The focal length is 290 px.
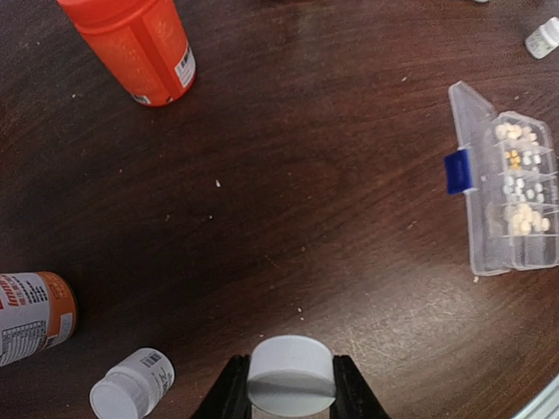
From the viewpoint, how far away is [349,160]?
0.189 meters

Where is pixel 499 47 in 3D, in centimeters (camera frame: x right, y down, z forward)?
(22.0, -17.7, 21.5)

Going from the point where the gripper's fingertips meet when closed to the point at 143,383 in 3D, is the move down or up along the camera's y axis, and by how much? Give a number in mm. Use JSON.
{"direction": "down", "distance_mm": 35}

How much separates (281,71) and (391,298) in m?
0.175

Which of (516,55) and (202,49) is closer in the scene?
(202,49)

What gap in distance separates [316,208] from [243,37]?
144 mm

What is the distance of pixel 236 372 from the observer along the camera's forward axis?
0.259 feet

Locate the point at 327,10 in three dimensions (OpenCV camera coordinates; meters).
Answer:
(0.034, -0.176, 0.205)

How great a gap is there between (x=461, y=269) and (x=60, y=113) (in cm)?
33.5

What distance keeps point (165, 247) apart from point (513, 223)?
9.92 inches

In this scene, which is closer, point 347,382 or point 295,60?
point 347,382

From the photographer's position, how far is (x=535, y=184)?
0.642ft

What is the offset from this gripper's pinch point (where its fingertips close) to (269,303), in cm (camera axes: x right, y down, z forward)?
(-1.2, -0.1, 8.2)

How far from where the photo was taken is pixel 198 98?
0.189 meters

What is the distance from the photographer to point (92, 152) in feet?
0.591

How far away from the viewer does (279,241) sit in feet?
0.592

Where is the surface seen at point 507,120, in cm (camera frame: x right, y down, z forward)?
(19.0, -8.4, 19.5)

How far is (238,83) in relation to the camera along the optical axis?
0.629 feet

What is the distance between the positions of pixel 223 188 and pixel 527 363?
292 millimetres

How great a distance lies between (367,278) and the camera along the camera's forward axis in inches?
7.11

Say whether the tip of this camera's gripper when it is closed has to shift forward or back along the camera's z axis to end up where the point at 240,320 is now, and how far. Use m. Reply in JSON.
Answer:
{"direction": "forward", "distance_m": 0.080}

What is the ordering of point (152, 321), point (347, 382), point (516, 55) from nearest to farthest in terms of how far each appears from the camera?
point (347, 382) < point (152, 321) < point (516, 55)

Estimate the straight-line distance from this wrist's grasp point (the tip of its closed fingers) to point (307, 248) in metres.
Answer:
0.095

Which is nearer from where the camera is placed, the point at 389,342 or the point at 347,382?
the point at 347,382

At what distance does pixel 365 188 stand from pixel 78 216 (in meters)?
0.202

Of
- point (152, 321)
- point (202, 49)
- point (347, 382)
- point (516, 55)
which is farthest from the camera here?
point (516, 55)

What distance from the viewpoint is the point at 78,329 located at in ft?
0.540
